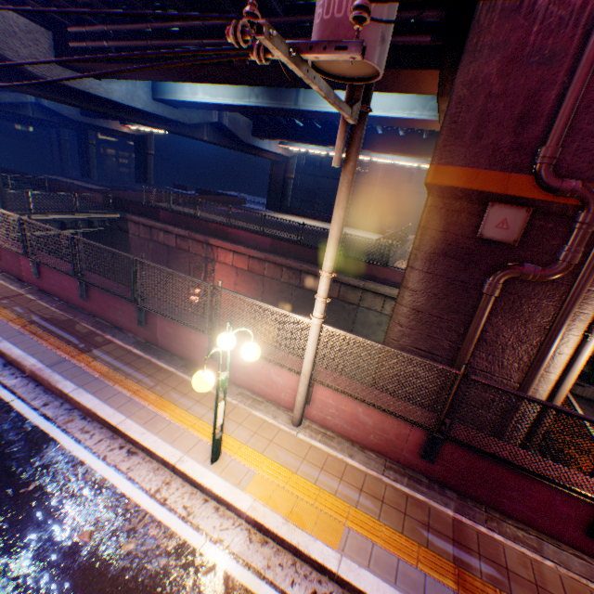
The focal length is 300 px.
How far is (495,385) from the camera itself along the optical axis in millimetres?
4125

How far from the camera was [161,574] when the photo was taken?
3.60 metres

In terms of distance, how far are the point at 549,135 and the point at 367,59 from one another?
3292mm

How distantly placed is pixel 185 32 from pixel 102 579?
50.1 feet

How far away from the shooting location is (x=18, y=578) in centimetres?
336

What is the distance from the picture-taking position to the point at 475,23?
4578 millimetres

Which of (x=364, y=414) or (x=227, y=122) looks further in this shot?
(x=227, y=122)

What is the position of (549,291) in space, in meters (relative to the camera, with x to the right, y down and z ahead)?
(4.24, -0.09, 4.98)

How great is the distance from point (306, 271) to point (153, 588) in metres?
14.3

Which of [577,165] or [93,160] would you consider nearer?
[577,165]

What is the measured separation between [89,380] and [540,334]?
861 centimetres

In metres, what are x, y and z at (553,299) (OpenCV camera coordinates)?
(4.30, 0.04, 4.98)

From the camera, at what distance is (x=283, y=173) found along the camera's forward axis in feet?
127

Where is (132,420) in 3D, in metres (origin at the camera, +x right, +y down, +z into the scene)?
(-2.96, 2.23, 5.34)

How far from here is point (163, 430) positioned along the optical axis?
527cm

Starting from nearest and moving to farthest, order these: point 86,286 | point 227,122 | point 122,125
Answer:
point 86,286 → point 227,122 → point 122,125

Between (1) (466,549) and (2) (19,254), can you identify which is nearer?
(1) (466,549)

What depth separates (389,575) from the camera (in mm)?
3783

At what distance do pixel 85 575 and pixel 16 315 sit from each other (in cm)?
713

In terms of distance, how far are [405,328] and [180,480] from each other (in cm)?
491

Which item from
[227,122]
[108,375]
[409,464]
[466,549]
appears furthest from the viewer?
[227,122]

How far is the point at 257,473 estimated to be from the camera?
15.7ft

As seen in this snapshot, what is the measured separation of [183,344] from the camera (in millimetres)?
7078
